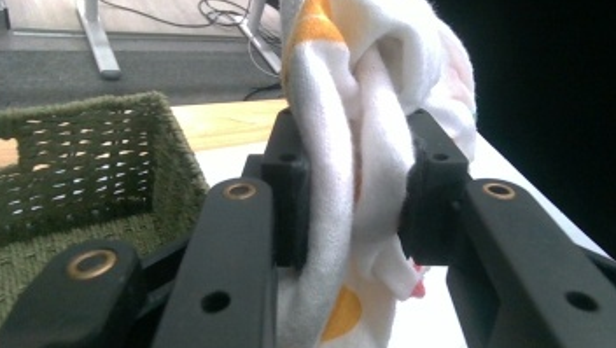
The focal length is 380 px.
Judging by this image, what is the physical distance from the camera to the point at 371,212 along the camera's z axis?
3.61 inches

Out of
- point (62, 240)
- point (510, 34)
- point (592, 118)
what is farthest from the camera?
point (510, 34)

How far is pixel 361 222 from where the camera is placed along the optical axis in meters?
0.09

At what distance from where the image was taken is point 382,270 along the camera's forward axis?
99 mm

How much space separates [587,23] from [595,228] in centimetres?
57.9

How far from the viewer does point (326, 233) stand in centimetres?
8.7

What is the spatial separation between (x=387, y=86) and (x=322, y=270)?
0.05m

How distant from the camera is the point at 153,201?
0.33 meters

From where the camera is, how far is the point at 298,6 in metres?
0.10

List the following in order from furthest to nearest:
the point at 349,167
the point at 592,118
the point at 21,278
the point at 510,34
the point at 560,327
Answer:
the point at 510,34
the point at 592,118
the point at 21,278
the point at 349,167
the point at 560,327

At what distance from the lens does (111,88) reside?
1.41 metres

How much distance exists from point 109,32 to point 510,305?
75.47 inches

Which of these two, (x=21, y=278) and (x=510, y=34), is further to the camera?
(x=510, y=34)

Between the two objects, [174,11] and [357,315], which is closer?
[357,315]

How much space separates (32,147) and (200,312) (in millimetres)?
256

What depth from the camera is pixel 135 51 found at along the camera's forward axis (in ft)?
5.30

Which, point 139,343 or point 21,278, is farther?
point 21,278

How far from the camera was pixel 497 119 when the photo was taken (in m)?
1.23

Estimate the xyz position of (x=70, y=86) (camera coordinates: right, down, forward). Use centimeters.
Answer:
(-82.3, -30.4, 134.0)

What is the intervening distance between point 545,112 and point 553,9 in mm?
297

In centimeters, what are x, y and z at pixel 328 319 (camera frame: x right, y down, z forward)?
(0.5, 3.5, 9.2)

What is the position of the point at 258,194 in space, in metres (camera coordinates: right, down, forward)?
(-0.010, 0.004, 0.078)
